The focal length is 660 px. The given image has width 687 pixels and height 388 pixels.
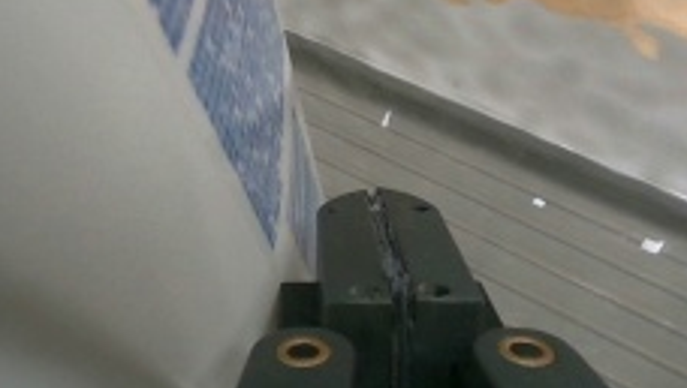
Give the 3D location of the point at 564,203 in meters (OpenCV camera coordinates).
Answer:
(0.063, 0.003, 0.190)

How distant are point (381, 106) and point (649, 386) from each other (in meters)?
0.109

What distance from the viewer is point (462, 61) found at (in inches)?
7.73

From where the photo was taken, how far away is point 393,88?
213 mm

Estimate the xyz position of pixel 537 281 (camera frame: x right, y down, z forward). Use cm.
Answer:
(5.2, 2.4, 17.8)

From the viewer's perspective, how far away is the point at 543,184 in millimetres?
193

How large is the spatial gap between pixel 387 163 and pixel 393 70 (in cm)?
3.5

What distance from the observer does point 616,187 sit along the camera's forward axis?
0.628 feet

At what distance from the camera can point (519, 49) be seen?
18.1 centimetres

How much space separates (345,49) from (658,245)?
0.112 metres

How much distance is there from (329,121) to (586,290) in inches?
3.52

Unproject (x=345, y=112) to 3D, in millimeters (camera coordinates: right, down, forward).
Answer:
(0, -26, 209)

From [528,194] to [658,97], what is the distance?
42 mm

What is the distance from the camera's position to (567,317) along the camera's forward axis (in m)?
0.172

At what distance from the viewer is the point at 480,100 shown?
0.205m

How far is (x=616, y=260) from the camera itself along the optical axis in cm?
18.0

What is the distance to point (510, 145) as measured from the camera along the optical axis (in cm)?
20.0
